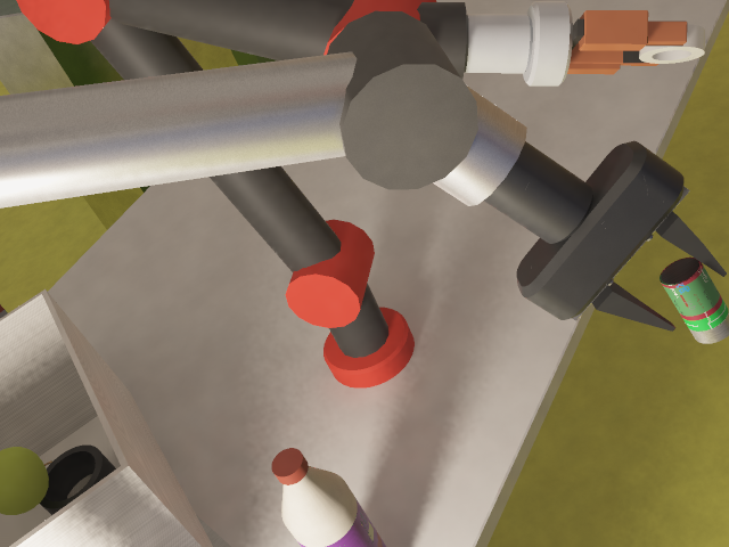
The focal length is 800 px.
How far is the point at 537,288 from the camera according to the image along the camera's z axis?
0.477 m

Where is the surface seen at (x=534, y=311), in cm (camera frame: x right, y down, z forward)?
(21.8, 4.9, 103.2)

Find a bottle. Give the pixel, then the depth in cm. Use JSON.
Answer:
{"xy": [320, 506], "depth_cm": 71.2}

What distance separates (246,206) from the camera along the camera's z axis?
0.885 m

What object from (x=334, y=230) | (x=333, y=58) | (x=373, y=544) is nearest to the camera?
(x=333, y=58)

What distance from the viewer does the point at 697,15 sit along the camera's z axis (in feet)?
4.641

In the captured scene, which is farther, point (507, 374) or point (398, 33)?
point (507, 374)

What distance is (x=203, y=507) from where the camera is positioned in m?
0.983

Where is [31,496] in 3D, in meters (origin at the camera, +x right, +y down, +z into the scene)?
(-0.409, 0.274, 0.973)

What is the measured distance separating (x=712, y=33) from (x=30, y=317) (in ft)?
3.847

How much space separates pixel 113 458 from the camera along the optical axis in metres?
1.098

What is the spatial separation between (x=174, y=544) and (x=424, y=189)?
0.707 meters

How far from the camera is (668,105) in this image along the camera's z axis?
125.4 cm

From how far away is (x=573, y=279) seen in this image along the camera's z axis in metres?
0.473

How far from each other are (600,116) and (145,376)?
0.825 meters

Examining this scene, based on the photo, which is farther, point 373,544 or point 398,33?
point 373,544

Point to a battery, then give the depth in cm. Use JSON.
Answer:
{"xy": [697, 300], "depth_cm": 48.9}

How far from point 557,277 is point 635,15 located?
1.000 ft

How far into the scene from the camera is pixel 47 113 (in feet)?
1.259
